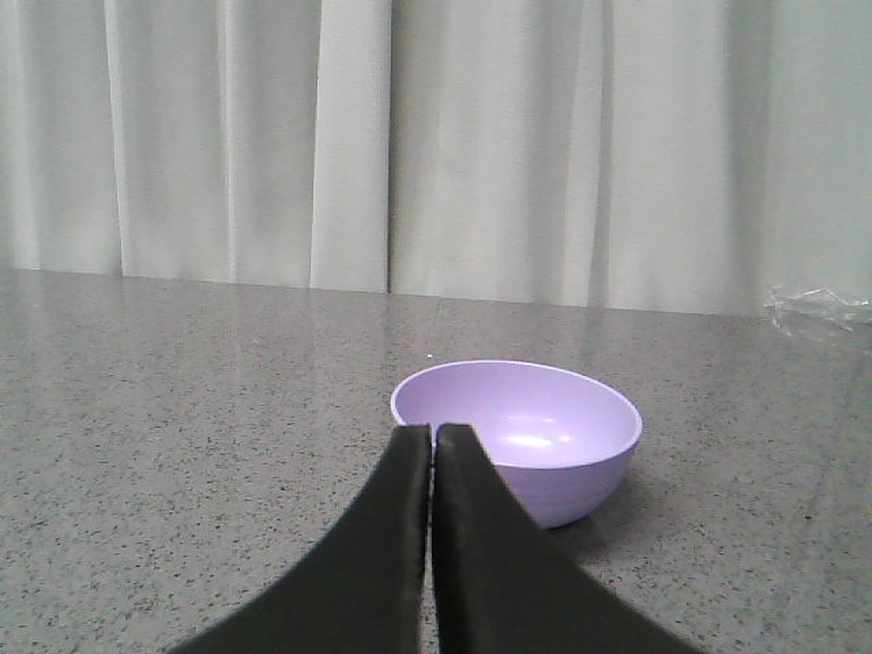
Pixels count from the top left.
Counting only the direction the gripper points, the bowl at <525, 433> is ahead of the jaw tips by 0.26 m.
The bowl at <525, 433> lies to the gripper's right.
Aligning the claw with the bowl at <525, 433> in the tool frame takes 0.06 m right and 0.15 m down.
